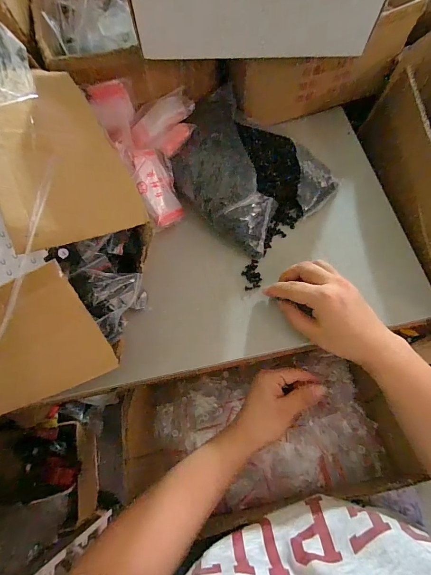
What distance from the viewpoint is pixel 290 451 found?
0.46m

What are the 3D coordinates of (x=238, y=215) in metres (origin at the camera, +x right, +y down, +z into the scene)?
(0.028, -0.088, 0.384)

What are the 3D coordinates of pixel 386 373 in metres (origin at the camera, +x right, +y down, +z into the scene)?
(0.177, 0.089, 0.324)

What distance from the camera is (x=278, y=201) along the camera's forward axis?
41.5cm

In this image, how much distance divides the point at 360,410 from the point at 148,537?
334 millimetres

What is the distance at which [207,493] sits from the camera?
338 millimetres

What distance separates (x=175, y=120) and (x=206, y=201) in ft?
0.43

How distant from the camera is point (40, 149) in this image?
0.29 meters

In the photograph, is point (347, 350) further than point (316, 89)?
No

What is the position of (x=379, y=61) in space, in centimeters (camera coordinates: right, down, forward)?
(23.1, -31.8, 43.9)

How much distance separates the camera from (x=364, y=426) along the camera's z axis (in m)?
0.46

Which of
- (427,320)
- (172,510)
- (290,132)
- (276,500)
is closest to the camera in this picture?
(172,510)

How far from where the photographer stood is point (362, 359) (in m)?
0.33

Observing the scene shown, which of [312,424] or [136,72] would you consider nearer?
[136,72]

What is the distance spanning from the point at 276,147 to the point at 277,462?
0.43 meters

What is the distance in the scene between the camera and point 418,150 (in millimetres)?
406

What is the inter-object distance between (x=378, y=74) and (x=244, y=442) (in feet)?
1.77

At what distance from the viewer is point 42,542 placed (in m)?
0.74

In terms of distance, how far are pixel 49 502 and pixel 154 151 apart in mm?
872

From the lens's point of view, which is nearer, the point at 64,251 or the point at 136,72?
the point at 64,251

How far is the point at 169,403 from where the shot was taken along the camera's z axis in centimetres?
50.6

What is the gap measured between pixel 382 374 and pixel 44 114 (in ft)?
1.41

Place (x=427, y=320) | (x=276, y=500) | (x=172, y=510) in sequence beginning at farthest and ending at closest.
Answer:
(x=276, y=500) → (x=427, y=320) → (x=172, y=510)
